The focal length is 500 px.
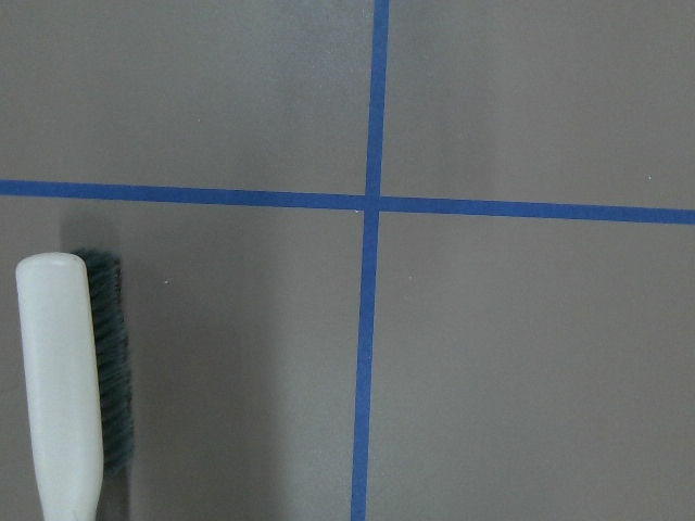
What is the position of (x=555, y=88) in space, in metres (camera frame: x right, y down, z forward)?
(0.135, -0.112, 0.329)

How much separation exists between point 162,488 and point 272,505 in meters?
0.073

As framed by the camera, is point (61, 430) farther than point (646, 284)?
No

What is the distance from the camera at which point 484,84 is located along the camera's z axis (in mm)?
328

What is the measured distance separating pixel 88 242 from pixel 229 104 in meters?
0.128

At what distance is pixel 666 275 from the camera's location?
335 millimetres

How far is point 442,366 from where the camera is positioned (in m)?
0.333

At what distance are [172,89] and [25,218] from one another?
0.127m

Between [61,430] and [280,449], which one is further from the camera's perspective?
[280,449]

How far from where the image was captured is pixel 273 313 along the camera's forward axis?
0.330 metres

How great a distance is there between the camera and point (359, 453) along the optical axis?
33.4 centimetres

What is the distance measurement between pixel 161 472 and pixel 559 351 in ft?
0.907

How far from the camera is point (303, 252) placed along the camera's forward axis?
0.329m

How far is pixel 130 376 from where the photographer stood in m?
0.330

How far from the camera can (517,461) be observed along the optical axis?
33.6 centimetres

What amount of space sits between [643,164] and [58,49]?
389 mm

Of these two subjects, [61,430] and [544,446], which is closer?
[61,430]

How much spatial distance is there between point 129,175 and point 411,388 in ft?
0.757

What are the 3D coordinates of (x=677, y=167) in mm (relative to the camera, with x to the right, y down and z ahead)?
(218, -61, 333)

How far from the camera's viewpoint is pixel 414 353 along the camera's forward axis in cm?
33.3

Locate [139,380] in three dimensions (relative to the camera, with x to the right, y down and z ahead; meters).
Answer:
(-0.138, 0.080, 0.330)
